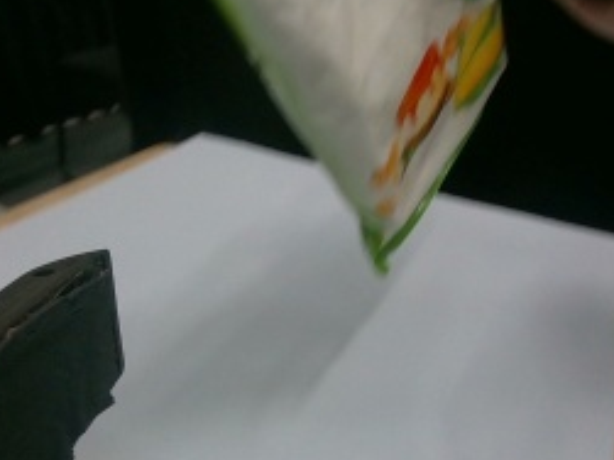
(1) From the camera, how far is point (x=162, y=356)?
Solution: 34.6 cm
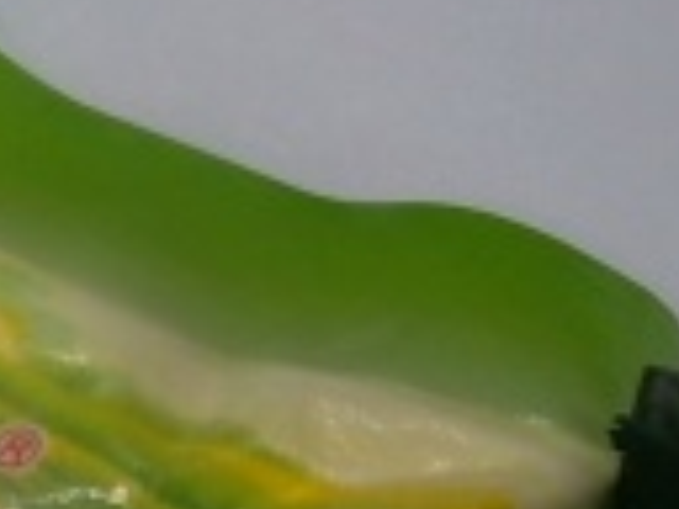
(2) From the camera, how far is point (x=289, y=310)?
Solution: 9.7 cm
